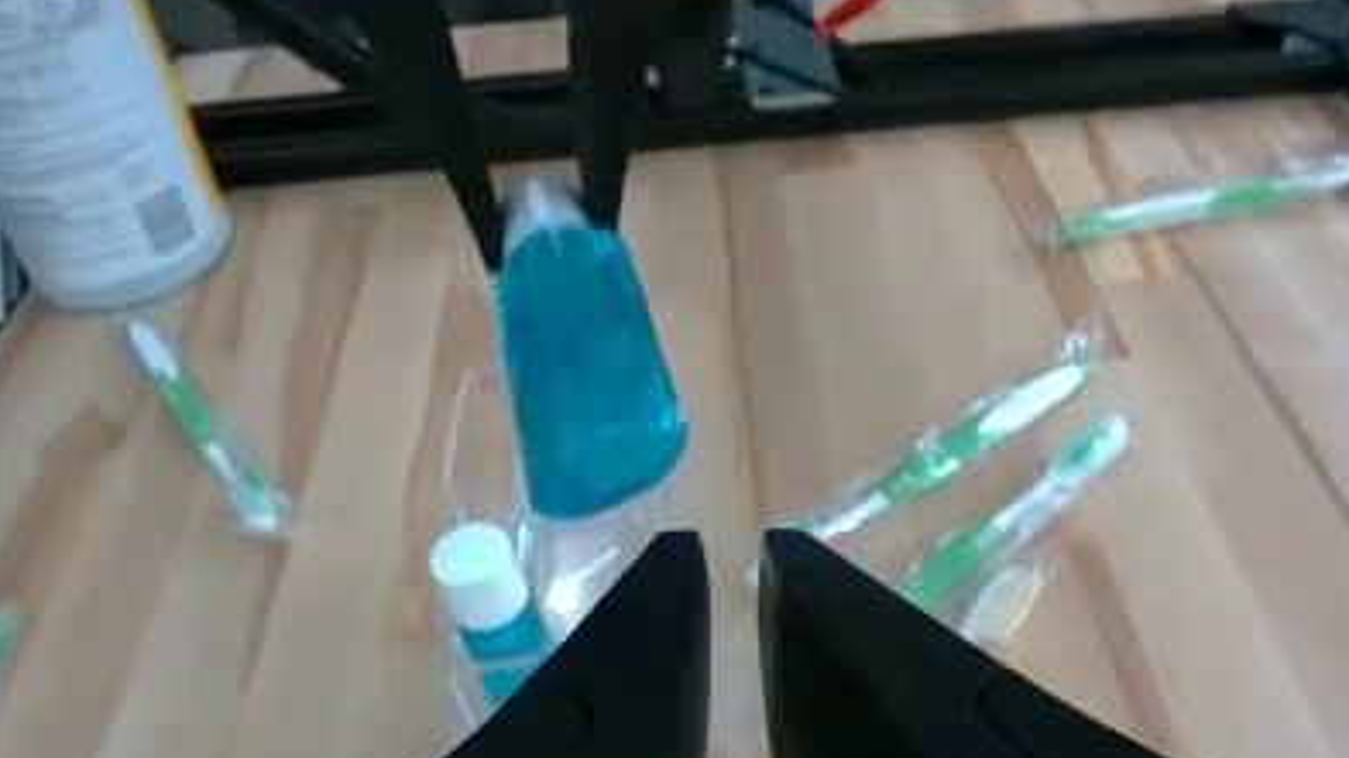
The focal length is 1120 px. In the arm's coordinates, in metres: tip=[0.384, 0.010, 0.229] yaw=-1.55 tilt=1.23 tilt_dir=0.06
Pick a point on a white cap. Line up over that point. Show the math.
White cap: pixel (478, 574)
Where the gripper would land: below the image
Error right in the image ≈ -0.070 m
Error up in the image ≈ 0.127 m
Image right, in the arm's axes = (cos(yaw), sin(yaw)) = (cos(-1.55), sin(-1.55)) = (0.021, -1.000)
Image up, in the arm's axes = (-sin(yaw), cos(yaw)) = (1.000, 0.021)
Move = error right · image right + error up · image up = -0.070 · (0.021, -1.000) + 0.127 · (1.000, 0.021) = (0.126, 0.073) m
Goal = tip + move = (0.384, 0.010) + (0.126, 0.073) = (0.510, 0.083) m
Length of the move = √(0.126² + 0.073²) = 0.146 m
Lined up to begin with (within 0.02 m)? 0.146 ≥ 0.02, so no
